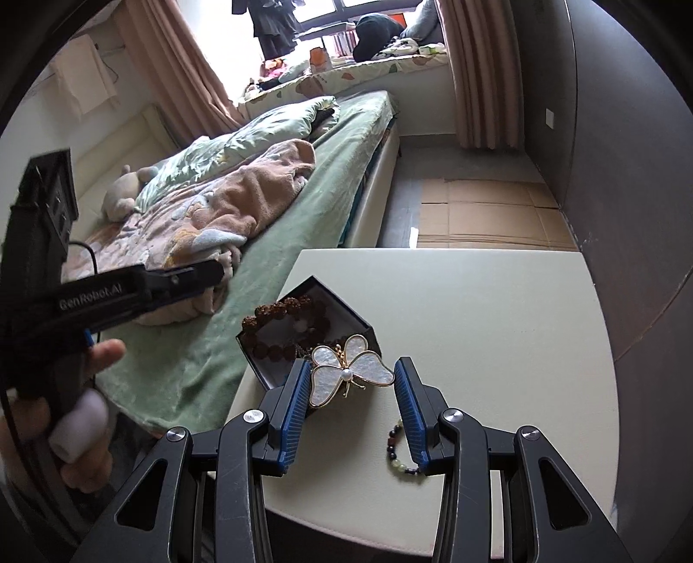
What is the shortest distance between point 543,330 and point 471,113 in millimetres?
1478

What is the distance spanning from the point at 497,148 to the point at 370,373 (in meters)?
1.766

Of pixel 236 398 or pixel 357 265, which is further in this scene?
pixel 357 265

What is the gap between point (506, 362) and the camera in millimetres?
235

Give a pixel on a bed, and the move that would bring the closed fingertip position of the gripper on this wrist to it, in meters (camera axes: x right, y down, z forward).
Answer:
[247, 278], offset (-0.179, -0.070, 0.304)

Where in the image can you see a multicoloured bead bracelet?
[401, 459]

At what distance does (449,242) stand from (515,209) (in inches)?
15.66

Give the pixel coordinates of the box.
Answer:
[347,318]

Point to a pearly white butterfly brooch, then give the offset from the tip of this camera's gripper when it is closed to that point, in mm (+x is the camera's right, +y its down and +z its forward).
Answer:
(368,368), offset (8, -1, 0)

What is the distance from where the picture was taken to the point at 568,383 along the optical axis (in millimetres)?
194

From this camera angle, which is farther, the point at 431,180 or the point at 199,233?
the point at 431,180

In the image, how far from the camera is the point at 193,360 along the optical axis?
35.2cm

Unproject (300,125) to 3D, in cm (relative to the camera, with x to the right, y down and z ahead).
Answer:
(-16.7, -57.6, 74.5)

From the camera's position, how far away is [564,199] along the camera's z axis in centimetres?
84.1

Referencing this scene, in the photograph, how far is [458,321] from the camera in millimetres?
283

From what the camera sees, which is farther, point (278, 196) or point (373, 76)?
point (373, 76)

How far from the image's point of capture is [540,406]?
195 mm

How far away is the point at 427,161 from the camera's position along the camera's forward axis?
4.648ft

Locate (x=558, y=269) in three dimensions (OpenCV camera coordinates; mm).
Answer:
(275, -38, 273)

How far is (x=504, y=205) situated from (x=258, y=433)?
1.276 metres

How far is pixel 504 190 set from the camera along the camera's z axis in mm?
1080
